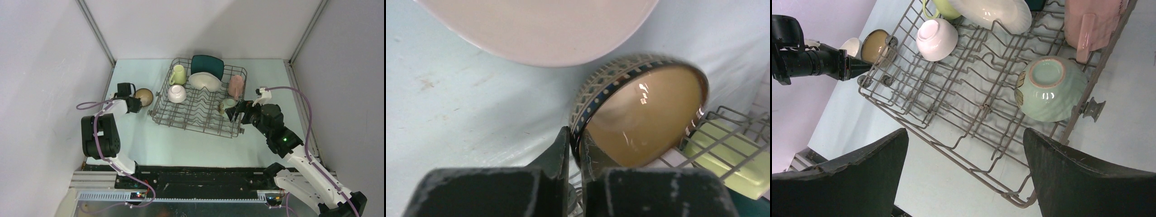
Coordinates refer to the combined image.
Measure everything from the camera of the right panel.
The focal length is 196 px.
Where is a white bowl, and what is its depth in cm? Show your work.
Pixel: (935, 39)
Edge pixels: (921, 53), (950, 24)
Span in the image = √((950 − 921)² + (53 − 24)²) = 41 px
True span ≈ 10.1 cm
Distance = focal length × true span ÷ span in the image = 196 × 10.1 ÷ 41 = 48.3 cm
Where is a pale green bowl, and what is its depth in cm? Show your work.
Pixel: (1050, 88)
Edge pixels: (1032, 118), (1065, 58)
Span in the image = √((1065 − 1032)² + (118 − 58)²) = 68 px
True span ≈ 10.6 cm
Distance = focal length × true span ÷ span in the image = 196 × 10.6 ÷ 68 = 30.6 cm
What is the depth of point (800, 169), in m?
0.643
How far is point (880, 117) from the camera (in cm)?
53.8
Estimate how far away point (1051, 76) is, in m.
0.287
